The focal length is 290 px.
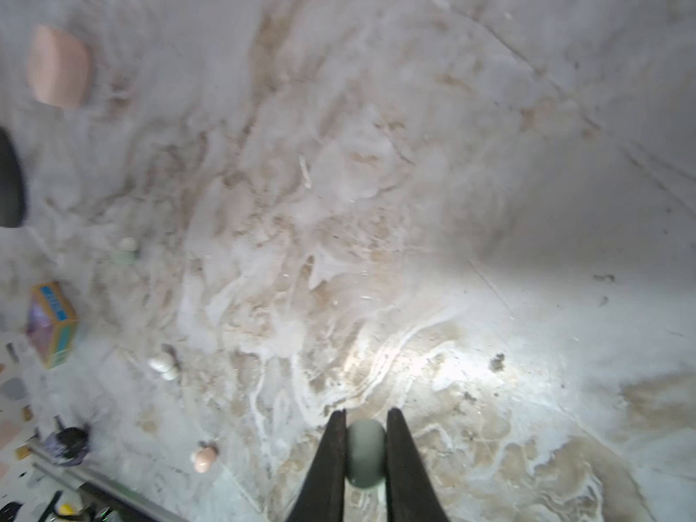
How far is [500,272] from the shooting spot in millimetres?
135

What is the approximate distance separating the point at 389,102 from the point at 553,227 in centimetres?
9.6

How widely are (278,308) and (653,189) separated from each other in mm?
204

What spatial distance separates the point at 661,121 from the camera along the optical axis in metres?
0.10

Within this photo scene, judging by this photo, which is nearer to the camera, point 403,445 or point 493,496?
point 403,445

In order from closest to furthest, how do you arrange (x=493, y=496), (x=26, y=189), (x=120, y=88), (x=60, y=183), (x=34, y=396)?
(x=493, y=496)
(x=120, y=88)
(x=60, y=183)
(x=26, y=189)
(x=34, y=396)

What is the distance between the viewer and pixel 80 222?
324mm

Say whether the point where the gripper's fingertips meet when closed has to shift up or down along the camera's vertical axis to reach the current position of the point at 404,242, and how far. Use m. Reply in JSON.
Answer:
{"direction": "up", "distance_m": 0.059}

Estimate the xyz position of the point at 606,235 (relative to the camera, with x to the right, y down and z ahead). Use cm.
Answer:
(10.7, -1.0, 11.3)

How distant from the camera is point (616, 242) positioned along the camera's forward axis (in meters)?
0.11

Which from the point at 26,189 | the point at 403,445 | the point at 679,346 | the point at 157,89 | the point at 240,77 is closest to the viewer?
the point at 403,445

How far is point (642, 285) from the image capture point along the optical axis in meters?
0.11

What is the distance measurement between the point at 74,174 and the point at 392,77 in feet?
1.12

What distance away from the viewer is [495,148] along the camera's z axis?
0.13m

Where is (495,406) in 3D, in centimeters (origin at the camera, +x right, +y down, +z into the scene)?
(7.7, 7.1, 14.7)

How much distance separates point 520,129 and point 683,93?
52mm

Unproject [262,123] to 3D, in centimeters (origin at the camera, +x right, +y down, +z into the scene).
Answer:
(-5.3, -8.1, 18.8)

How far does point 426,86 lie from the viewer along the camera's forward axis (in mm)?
137

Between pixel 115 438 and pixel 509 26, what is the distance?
532 millimetres

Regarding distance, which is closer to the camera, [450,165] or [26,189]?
[450,165]

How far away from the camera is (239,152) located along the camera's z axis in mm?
201

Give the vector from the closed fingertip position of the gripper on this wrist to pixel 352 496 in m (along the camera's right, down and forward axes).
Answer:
(-0.002, 0.105, 0.112)

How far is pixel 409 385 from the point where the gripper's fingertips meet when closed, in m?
0.08

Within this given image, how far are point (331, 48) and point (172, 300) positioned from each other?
0.756 ft

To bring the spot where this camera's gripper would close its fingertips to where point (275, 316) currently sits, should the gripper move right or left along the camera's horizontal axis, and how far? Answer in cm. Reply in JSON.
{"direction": "left", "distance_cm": 5.6}

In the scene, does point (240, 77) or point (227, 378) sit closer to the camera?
point (240, 77)

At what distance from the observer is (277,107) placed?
18.0 cm
